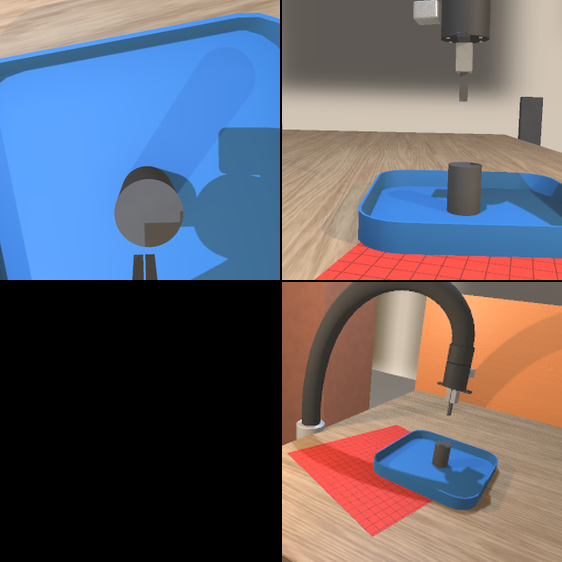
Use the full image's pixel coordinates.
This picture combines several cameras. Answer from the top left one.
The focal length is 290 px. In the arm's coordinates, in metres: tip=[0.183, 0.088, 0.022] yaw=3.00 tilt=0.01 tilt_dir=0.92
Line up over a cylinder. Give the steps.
Cylinder: pixel (148, 207)
Spot straight below the gripper: (143, 205)
Gap right in the picture ≈ 0.003 m
Gap up in the picture ≈ -0.002 m
Picture right, in the arm's axes = (cos(yaw), sin(yaw)) = (cos(3.00), sin(3.00)) = (-0.990, 0.141)
Picture up, in the arm's axes = (-sin(yaw), cos(yaw)) = (-0.141, -0.990)
Move = gap right × picture right + gap up × picture up = 0.003 × (-0.990, 0.141) + (-0.002) × (-0.141, -0.990) = (-0.003, 0.002) m
Goal = tip + move = (0.183, 0.088) + (-0.003, 0.002) = (0.180, 0.090) m
Length of the move = √((-0.003)² + 0.002²) = 0.004 m
Lined up to begin with (within 0.02 m)? 0.004 < 0.02, so yes
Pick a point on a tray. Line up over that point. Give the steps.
Tray: pixel (165, 115)
Spot straight below the gripper: (143, 205)
Gap right in the picture ≈ 0.021 m
Gap up in the picture ≈ 0.065 m
Picture right, in the arm's axes = (cos(yaw), sin(yaw)) = (cos(3.00), sin(3.00)) = (-0.990, 0.141)
Picture up, in the arm's axes = (-sin(yaw), cos(yaw)) = (-0.141, -0.990)
Move = gap right × picture right + gap up × picture up = 0.021 × (-0.990, 0.141) + 0.065 × (-0.141, -0.990) = (-0.030, -0.061) m
Goal = tip + move = (0.183, 0.088) + (-0.030, -0.061) = (0.153, 0.027) m
Length of the move = √((-0.030)² + (-0.061)²) = 0.068 m
Lined up to begin with (within 0.02 m)? 0.068 ≥ 0.02, so no
